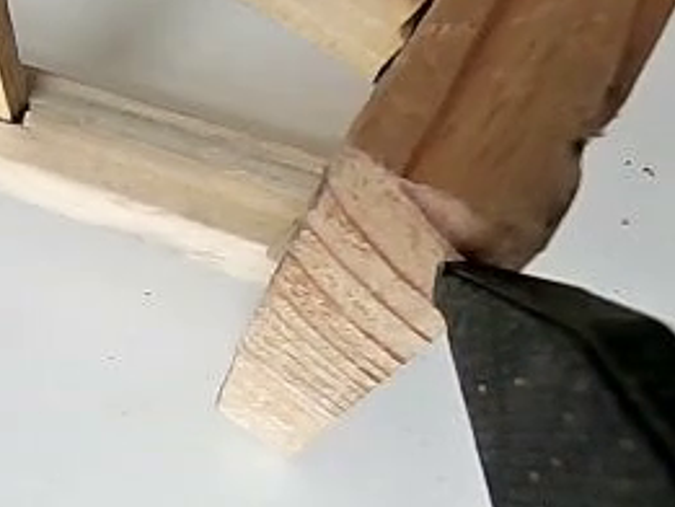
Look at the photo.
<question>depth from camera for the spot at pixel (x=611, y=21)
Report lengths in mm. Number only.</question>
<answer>100</answer>
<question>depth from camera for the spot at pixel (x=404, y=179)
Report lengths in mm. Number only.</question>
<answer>94</answer>
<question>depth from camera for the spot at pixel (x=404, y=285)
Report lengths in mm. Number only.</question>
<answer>110</answer>
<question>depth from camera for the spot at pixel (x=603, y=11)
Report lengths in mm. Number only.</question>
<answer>100</answer>
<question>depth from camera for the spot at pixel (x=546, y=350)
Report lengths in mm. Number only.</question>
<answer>80</answer>
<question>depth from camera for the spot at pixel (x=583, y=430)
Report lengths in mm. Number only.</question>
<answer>75</answer>
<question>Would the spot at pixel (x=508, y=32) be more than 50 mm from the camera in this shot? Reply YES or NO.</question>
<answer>YES</answer>
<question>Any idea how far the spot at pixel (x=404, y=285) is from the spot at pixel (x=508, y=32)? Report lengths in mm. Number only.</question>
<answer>34</answer>
